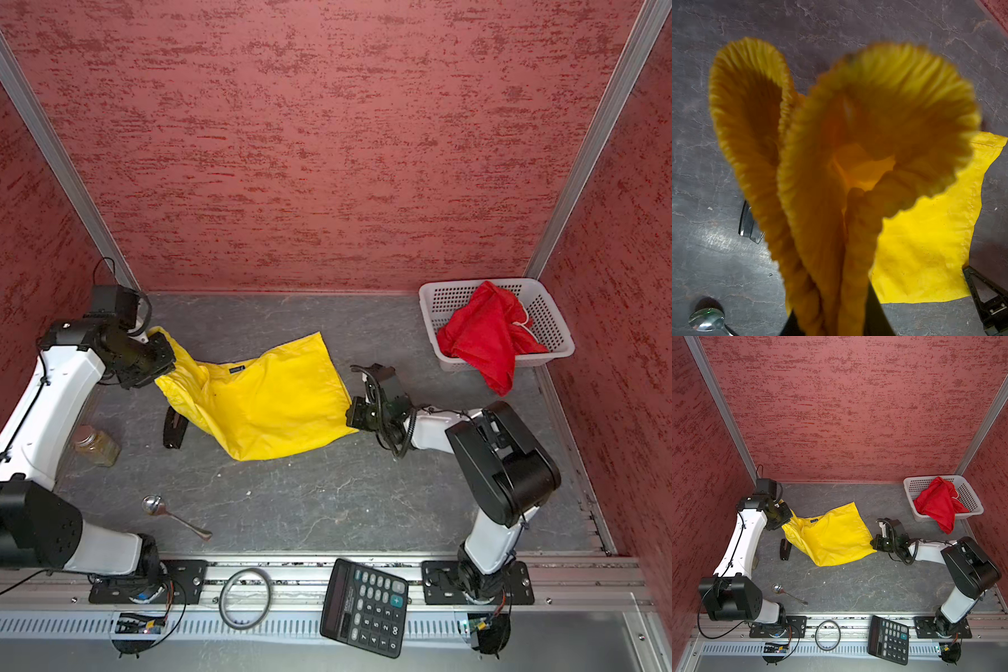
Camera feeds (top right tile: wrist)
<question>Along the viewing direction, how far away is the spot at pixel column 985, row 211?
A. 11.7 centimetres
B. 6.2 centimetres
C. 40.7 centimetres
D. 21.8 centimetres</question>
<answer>C</answer>
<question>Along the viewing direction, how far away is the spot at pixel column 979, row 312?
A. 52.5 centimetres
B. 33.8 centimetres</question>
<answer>B</answer>
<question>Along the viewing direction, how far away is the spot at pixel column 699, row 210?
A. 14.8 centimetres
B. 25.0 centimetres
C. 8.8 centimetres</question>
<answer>B</answer>
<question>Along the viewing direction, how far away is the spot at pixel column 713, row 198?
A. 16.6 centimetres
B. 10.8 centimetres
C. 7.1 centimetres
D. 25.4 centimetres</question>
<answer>D</answer>
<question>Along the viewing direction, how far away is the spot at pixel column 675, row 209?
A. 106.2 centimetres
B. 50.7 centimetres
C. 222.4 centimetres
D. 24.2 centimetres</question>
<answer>D</answer>
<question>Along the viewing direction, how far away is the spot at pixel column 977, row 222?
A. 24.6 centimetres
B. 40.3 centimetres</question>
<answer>B</answer>
